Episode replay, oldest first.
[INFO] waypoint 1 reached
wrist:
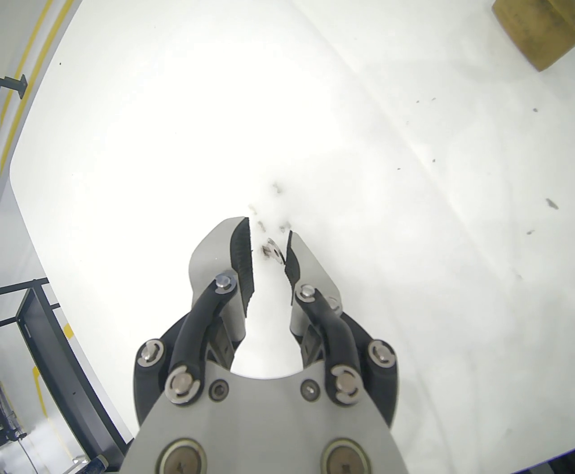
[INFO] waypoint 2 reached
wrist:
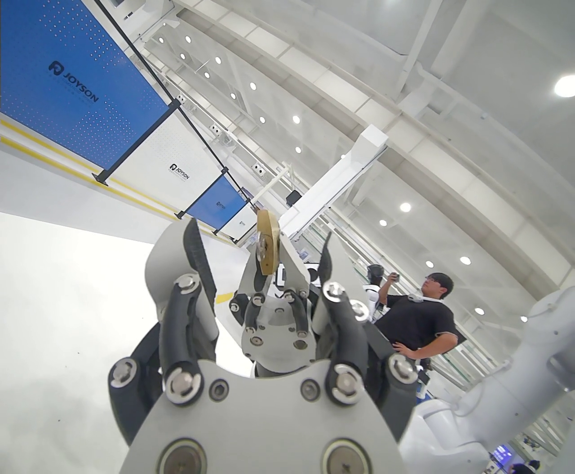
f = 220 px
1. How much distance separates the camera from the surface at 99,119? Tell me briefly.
I'd estimate 69.3 inches.
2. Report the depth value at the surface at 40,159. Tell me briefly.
I'd estimate 59.1 inches.
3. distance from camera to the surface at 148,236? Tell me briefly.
I'd say 85.9 inches.
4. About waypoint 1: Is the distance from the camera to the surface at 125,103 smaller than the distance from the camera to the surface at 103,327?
Yes.
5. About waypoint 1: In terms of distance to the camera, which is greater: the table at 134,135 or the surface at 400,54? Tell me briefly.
My answer is the table at 134,135.
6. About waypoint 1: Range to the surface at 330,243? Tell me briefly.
Approximately 5.7 inches.
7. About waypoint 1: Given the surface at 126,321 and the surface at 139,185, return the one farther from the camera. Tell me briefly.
the surface at 126,321
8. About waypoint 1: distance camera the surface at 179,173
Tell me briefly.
Its depth is about 7.3 inches.
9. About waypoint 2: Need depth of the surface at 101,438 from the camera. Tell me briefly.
Maybe 8.3 inches.
